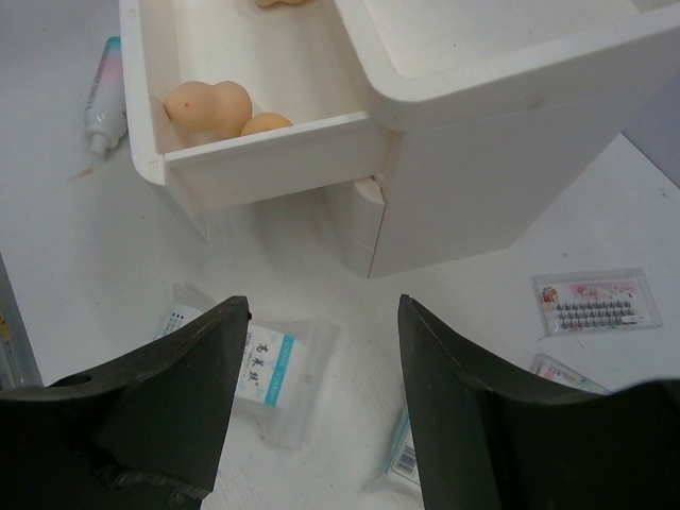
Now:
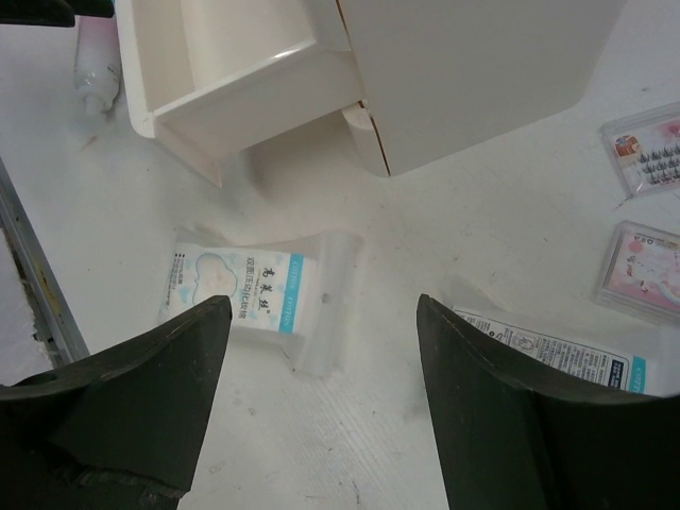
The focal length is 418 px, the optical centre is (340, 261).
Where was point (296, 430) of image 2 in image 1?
[258, 496]
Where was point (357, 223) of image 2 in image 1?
[338, 313]
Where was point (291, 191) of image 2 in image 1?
[283, 271]
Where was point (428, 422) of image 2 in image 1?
[377, 499]
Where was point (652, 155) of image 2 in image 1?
[565, 306]
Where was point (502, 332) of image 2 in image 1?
hidden
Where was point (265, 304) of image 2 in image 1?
[255, 376]
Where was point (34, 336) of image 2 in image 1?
out of view
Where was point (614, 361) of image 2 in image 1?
hidden
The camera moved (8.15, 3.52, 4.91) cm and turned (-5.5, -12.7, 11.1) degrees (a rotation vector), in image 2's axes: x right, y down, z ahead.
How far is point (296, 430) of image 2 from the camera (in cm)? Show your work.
Same point in image 1: (258, 496)
Lens distortion: small
With the camera's turn undone = (258, 496) rotated by (5.5, 12.7, -11.1) degrees = (393, 446)
Shift in x = 393 - 296 = 97 px
Pixels from centre = 393 - 340 = 53 px
Depth = (focal length * move right - pixels from centre * move ahead) / shift = (418 * 8.15 - 53 * 4.91) / 97 = (3406.7 - 260.23) / 97 = 3146.47 / 97 = 32.4 cm
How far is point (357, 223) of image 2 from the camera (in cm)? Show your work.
Same point in image 1: (338, 313)
Lens distortion: small
With the camera's turn undone = (338, 313) rotated by (5.5, 12.7, -11.1) degrees = (438, 264)
Shift in x = 438 - 357 = 81 px
Pixels from centre = 438 - 340 = 98 px
Depth = (focal length * move right - pixels from centre * move ahead) / shift = (418 * 8.15 - 98 * 4.91) / 81 = (3406.7 - 481.18) / 81 = 2925.52 / 81 = 36.1 cm
